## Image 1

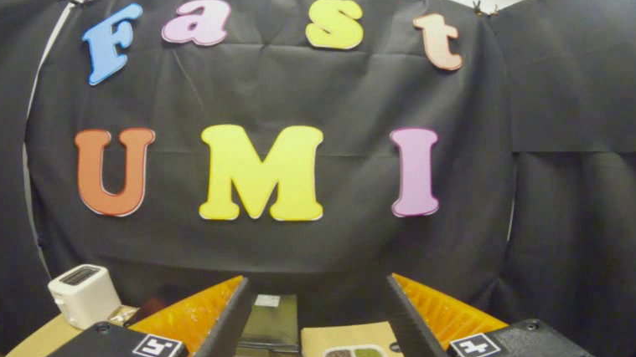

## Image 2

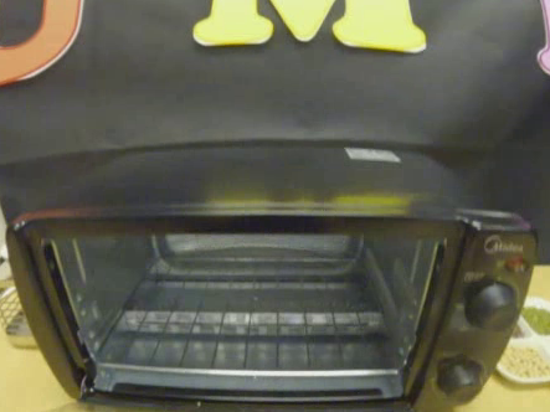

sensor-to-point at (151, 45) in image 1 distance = 0.664 metres
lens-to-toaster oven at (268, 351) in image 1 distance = 0.351 metres
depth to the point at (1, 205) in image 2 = 0.579 metres
